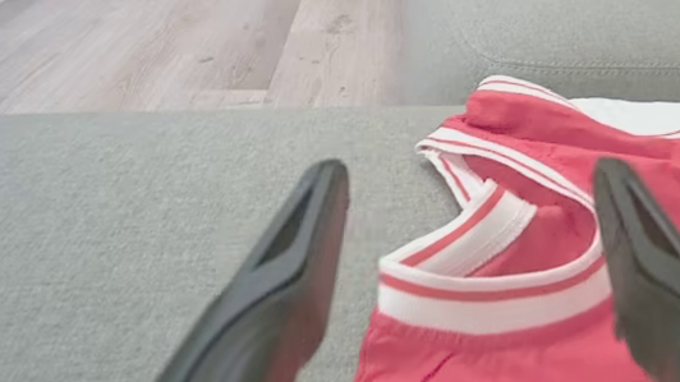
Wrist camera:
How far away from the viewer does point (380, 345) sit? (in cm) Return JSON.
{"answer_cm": 20.3}

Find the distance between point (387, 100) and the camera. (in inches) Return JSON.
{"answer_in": 46.4}

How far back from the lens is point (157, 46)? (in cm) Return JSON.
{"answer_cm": 142.1}

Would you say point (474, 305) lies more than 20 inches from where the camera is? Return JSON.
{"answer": false}

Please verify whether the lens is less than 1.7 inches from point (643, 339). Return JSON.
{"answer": false}

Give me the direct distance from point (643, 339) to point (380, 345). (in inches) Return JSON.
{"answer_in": 5.1}

